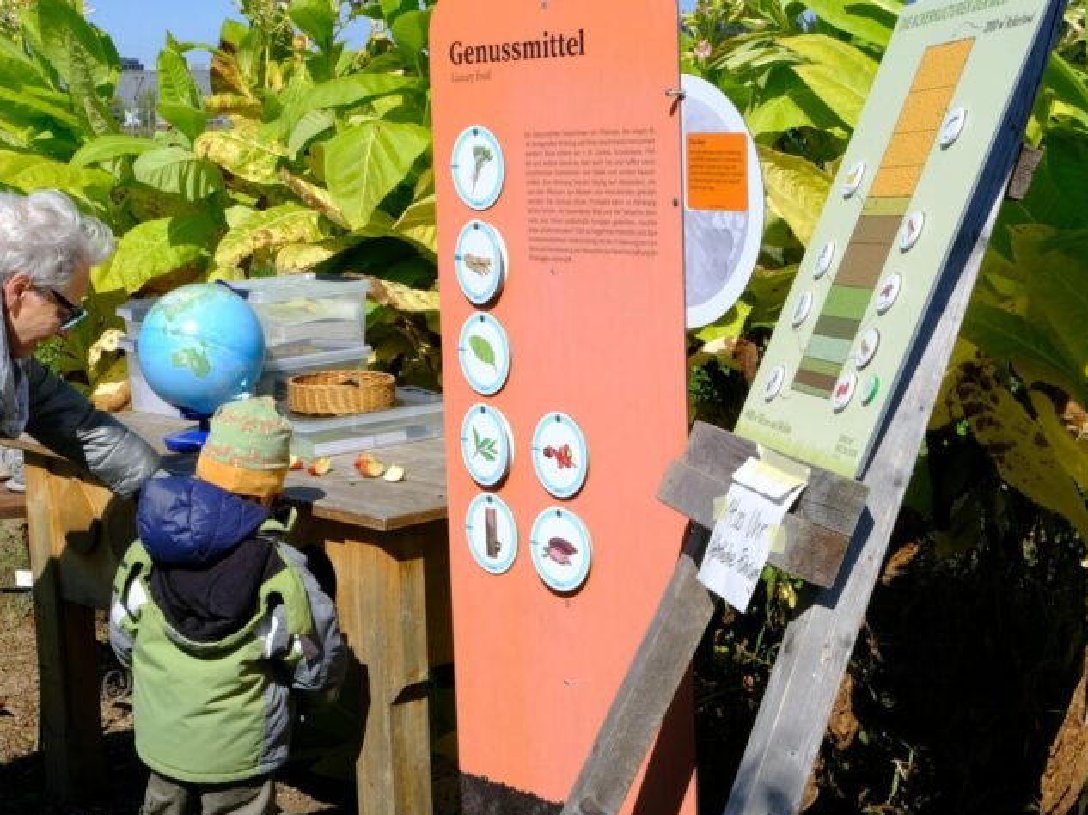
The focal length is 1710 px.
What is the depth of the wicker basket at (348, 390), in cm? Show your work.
Edges: (287, 393), (396, 393)
Real size ≈ 25.8 cm
Apparent size = 396 - 287 = 109 px
Distance = focal length × real size / apparent size = 1710 × 25.8 / 109 = 404.8 cm
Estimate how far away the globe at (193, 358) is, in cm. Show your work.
Edges: (200, 283), (200, 418)
Real size ≈ 31.5 cm
Apparent size = 418 - 283 = 135 px
Distance = focal length × real size / apparent size = 1710 × 31.5 / 135 = 399.0 cm
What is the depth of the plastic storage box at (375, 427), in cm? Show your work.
Edges: (292, 438), (442, 408)
Real size ≈ 36.4 cm
Apparent size = √((442 - 292)² + (438 - 408)²) = 153 px
Distance = focal length × real size / apparent size = 1710 × 36.4 / 153 = 406.8 cm
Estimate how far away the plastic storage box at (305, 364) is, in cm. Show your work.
Edges: (262, 372), (366, 366)
Real size ≈ 26.1 cm
Apparent size = √((366 - 262)² + (372 - 366)²) = 104 px
Distance = focal length × real size / apparent size = 1710 × 26.1 / 104 = 429.1 cm
